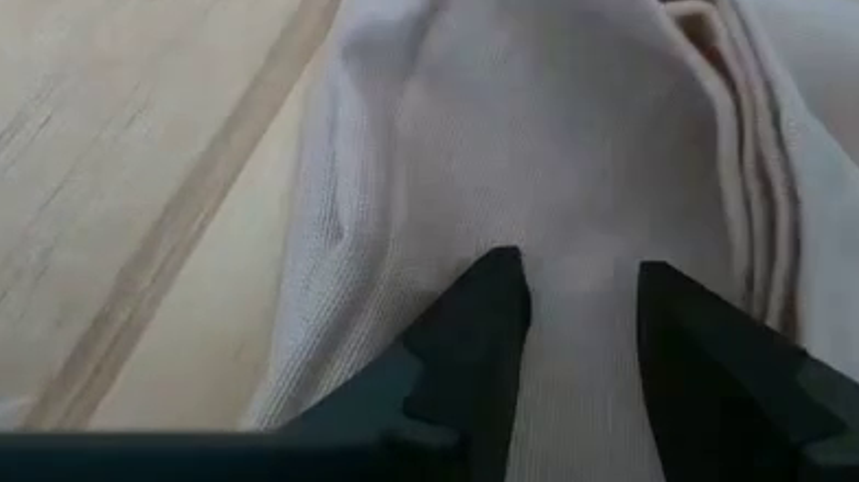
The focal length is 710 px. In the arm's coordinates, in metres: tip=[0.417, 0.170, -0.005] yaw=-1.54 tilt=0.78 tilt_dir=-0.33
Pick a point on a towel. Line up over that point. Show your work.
Towel: pixel (608, 104)
Where the gripper would land: (578, 282)
Gap right in the image ≈ 0.003 m
Gap up in the image ≈ 0.028 m
Image right, in the arm's axes = (cos(yaw), sin(yaw)) = (cos(-1.54), sin(-1.54)) = (0.031, -1.000)
Image up, in the arm's axes = (-sin(yaw), cos(yaw)) = (1.000, 0.031)
Move = gap right × image right + gap up × image up = 0.003 × (0.031, -1.000) + 0.028 × (1.000, 0.031) = (0.028, -0.002) m
Goal = tip + move = (0.417, 0.170) + (0.028, -0.002) = (0.445, 0.168) m
Distance to move = √(0.028² + (-0.002)²) = 0.028 m
Lined up already (within 0.02 m)? 0.028 ≥ 0.02, so no
